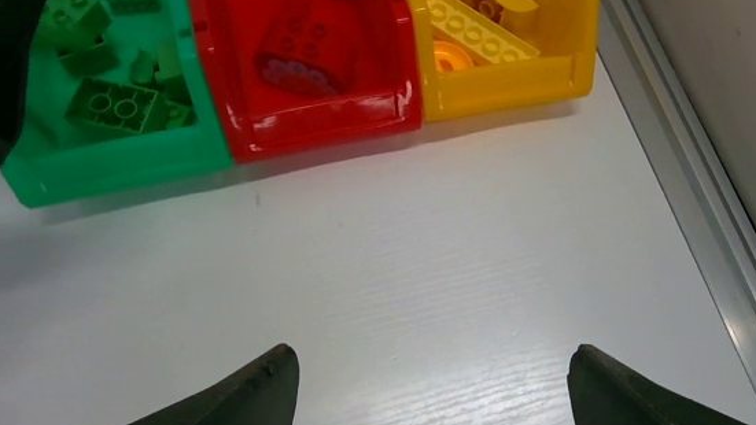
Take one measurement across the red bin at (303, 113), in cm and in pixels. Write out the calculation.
Physical size ≈ 11.7 cm
Edges: (200, 54), (410, 19)
Apparent size = √((410 − 200)² + (54 − 19)²) = 213 px
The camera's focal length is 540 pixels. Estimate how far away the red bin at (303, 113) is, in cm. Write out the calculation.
Depth = focal length × physical size ÷ apparent size = 540 × 11.7 ÷ 213 = 29.7 cm
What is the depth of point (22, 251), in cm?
32.8
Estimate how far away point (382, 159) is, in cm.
36.9
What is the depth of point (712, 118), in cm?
44.1
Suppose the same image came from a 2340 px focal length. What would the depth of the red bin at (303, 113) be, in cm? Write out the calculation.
Depth = focal length × physical size ÷ apparent size = 2340 × 11.7 ÷ 213 = 128.5 cm
